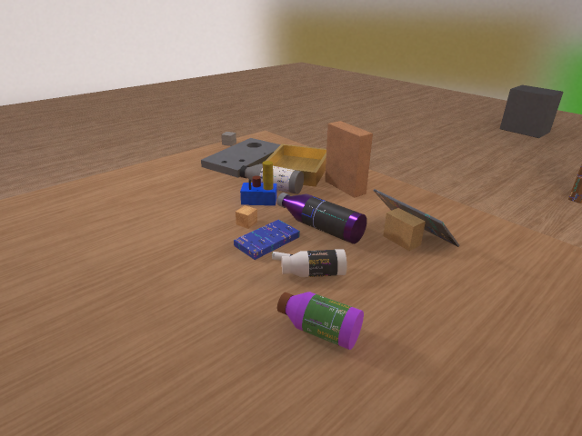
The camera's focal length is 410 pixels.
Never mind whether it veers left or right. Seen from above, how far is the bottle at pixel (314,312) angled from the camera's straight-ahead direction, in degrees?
62°
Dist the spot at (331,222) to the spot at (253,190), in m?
0.22m
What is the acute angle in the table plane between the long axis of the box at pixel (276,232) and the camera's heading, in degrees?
46°
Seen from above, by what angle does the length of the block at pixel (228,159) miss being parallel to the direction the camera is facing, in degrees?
33°
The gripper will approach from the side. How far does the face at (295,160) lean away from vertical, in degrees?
88°
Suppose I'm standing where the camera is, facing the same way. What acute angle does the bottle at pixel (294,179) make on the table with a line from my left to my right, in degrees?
25°
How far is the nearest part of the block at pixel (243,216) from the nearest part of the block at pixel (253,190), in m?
0.06m
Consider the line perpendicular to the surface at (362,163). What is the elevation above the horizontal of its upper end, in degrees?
0°
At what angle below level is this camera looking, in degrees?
30°
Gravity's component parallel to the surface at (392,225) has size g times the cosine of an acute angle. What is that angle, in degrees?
0°
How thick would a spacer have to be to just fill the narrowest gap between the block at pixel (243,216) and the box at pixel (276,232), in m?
0.03m
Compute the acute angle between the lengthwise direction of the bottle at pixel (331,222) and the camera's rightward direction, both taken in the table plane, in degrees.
39°
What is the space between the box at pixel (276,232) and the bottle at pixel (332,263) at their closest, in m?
0.05m
